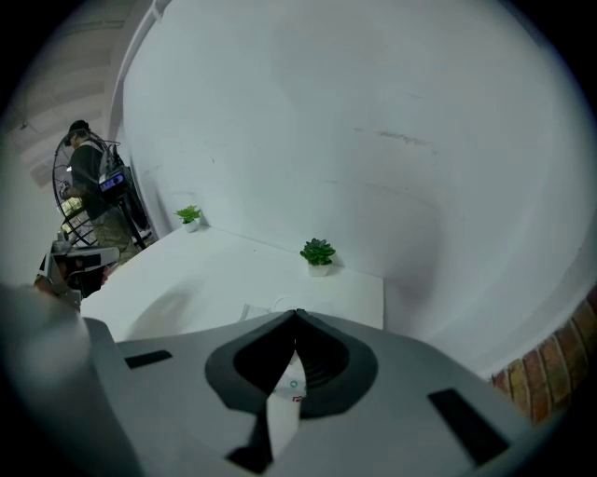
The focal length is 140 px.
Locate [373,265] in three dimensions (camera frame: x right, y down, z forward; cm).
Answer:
(17.7, 5.8, 31.1)

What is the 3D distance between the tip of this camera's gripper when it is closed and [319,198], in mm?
235

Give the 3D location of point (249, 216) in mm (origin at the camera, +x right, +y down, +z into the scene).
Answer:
(-146, -73, 396)

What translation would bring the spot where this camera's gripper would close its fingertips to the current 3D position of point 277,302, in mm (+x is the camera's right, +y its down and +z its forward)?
(-37, 69, 161)

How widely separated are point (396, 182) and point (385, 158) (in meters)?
0.04

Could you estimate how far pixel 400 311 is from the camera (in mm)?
340

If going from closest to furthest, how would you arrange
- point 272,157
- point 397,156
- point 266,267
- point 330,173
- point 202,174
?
point 397,156 → point 330,173 → point 272,157 → point 266,267 → point 202,174

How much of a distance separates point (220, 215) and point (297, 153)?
0.35m

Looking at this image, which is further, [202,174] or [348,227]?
[202,174]

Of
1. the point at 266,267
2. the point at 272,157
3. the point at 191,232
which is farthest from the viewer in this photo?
the point at 191,232

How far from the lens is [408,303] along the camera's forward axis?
0.32m

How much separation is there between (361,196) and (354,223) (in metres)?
0.06

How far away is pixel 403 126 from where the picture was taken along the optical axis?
0.518 feet

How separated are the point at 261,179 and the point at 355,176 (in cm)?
21.4

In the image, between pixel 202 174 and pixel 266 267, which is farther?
pixel 202 174

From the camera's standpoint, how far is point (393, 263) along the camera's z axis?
286 mm

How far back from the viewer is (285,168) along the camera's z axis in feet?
0.92

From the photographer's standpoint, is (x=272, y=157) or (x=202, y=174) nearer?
(x=272, y=157)

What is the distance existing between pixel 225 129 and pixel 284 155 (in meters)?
0.19

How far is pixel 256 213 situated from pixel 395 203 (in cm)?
33.2

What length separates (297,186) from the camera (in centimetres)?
29.3

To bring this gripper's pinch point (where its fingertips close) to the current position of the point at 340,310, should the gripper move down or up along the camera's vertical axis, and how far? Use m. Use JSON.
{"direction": "down", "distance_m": 0.082}

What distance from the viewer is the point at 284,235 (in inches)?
14.83

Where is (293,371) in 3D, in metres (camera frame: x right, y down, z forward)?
(-0.008, 0.167, 0.143)

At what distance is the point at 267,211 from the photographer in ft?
1.18

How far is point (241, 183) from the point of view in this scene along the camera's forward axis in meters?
0.35

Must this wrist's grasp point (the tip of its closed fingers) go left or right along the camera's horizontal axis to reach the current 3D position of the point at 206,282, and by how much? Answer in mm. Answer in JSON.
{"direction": "left", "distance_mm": 215}
